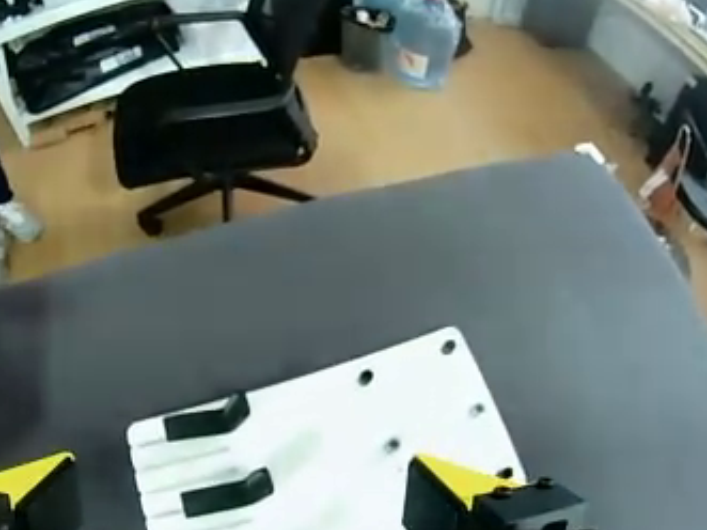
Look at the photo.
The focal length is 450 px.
how far away is pixel [28, 118] from the camera in this shot
In centimeters, please. Roughly is fine. Say it as you would aloud.
One hundred fifty-one centimetres
Where along the depth axis is the flat white board near [349, 407], counting from the camera? In centimeters, please. Roughly is fine. Say it as you would aloud.
Thirty-five centimetres
which is nearer, pixel [274, 330] or pixel [37, 221]
Pixel [274, 330]
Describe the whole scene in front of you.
A flat white board with holes, grooves and two black pieces lies on a dark grey surface, with black and yellow gripper jaws at the bottom edge of the view. Beyond the surface is a room with a wood-coloured floor, a black office chair, and a white shelf holding dark items. A large clear bluish container stands near the back, and someone's light-coloured shoe shows at the left.
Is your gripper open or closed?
It is open.
Tell me if pixel [592, 343] is beyond 30 centimetres from the camera.
Yep
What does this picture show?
It shows your black and yellow gripper jaws near a white board with black pieces on a grey surface, with an office chair in the room behind.
